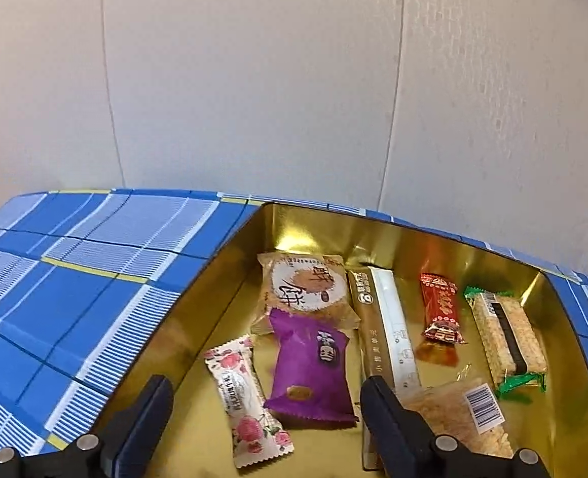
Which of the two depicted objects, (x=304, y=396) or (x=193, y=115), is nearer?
(x=304, y=396)

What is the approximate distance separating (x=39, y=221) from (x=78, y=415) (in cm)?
34.9

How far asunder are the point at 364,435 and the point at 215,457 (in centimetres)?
8.6

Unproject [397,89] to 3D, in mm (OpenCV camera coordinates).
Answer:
(122, -178, 323)

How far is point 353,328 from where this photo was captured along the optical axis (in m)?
0.21

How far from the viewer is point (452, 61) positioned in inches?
11.26

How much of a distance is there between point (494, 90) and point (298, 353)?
37.0 cm

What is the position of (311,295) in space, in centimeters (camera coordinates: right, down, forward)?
(1.2, 3.8, 21.0)

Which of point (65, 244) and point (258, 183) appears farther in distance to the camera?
point (258, 183)

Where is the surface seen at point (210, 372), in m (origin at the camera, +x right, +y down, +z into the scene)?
(-0.053, 0.084, 0.180)

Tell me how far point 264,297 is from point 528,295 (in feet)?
0.80

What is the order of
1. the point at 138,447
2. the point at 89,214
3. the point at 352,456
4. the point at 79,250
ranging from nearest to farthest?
1. the point at 138,447
2. the point at 352,456
3. the point at 79,250
4. the point at 89,214

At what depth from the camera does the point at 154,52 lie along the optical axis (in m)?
0.33

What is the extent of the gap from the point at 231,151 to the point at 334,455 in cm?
36.5

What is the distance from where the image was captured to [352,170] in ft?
1.27

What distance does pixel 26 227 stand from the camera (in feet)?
1.10

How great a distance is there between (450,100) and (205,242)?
1.066 ft

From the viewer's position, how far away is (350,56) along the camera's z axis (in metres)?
0.31

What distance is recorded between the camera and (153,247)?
0.967 ft

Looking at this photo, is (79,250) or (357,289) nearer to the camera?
(357,289)

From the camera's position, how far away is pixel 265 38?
0.31 metres

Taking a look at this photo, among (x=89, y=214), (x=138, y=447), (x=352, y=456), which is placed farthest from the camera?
(x=89, y=214)

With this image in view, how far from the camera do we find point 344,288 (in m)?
0.22
